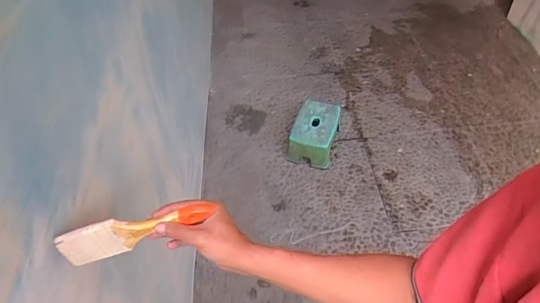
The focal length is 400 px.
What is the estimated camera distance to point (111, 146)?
2.682 feet

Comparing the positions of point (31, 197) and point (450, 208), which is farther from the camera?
point (450, 208)

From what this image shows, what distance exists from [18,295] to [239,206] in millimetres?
1320

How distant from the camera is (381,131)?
6.286ft

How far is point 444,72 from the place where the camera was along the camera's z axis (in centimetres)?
215.5

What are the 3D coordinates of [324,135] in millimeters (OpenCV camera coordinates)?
(233, -70, 1734)

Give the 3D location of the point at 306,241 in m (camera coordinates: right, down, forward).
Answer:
(0.145, 0.363, 1.613)

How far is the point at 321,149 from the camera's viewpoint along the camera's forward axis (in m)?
1.72

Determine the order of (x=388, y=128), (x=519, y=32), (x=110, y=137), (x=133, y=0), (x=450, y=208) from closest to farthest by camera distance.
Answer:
(x=110, y=137) < (x=133, y=0) < (x=450, y=208) < (x=388, y=128) < (x=519, y=32)

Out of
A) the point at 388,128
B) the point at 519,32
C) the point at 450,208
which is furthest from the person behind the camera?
the point at 519,32

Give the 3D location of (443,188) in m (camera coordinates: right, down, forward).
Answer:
(0.738, 0.159, 1.711)

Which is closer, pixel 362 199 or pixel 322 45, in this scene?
pixel 362 199

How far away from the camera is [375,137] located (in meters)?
1.89

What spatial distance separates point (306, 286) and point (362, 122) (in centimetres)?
152.6

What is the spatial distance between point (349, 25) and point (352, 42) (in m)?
0.15

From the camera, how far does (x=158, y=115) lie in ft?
3.76

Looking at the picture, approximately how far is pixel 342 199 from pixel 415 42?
114.8 cm

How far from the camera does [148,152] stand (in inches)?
40.91

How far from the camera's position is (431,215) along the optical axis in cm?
162.5

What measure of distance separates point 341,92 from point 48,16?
166.2 cm

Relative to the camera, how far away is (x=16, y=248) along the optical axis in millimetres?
475

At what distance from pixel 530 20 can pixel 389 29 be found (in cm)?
74.2

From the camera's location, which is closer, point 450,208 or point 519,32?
point 450,208
